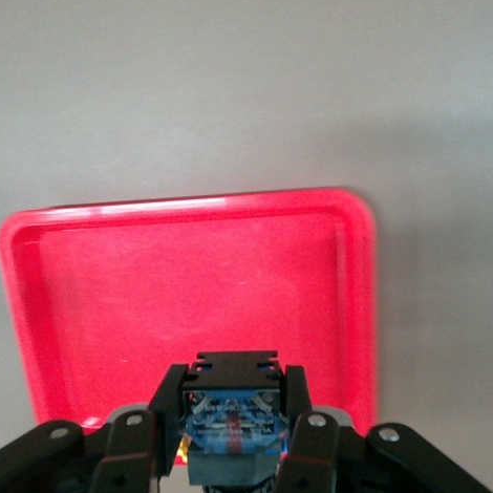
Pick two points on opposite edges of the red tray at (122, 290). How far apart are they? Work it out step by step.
Real span ≈ 33.4 cm
Edge pixels: (11, 313), (373, 310)
Span in the image = √((373 - 11)² + (313 - 310)²) = 362 px
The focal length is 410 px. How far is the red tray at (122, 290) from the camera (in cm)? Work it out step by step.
Depth = focal length × real span / span in the image = 410 × 33.4 / 362 = 37.8 cm
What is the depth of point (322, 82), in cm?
34.2
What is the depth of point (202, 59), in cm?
34.3
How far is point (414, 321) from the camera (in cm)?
38.8
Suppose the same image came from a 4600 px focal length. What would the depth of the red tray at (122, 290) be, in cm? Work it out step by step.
Depth = focal length × real span / span in the image = 4600 × 33.4 / 362 = 424.4 cm
